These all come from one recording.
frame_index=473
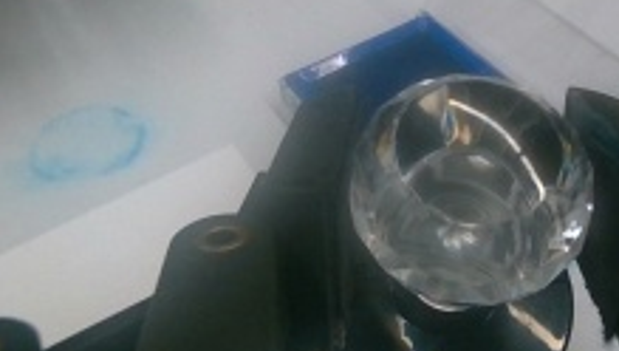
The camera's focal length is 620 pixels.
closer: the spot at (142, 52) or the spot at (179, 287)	The spot at (179, 287)
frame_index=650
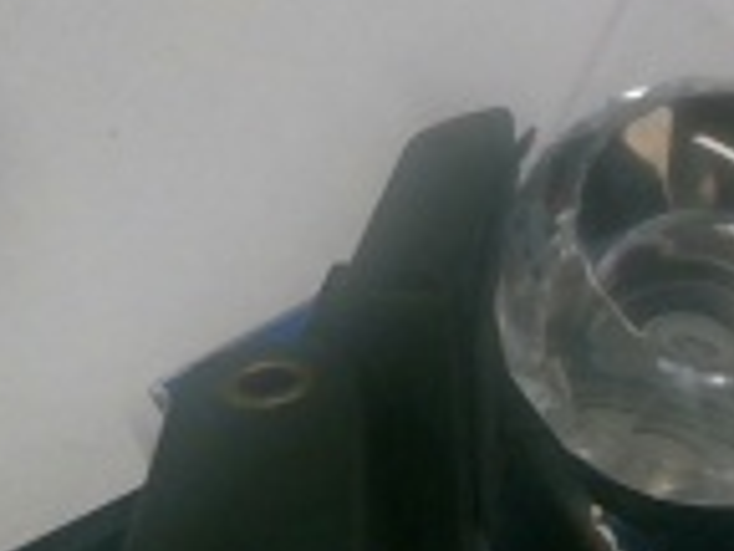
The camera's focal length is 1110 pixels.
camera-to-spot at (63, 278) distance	24.8 centimetres
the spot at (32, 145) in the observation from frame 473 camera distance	29.4 centimetres
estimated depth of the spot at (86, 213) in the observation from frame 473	26.7 centimetres
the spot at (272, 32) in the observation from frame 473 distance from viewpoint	33.2 centimetres
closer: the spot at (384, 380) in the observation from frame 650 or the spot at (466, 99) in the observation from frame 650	The spot at (384, 380) in the observation from frame 650
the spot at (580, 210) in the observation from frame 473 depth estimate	7.7 centimetres
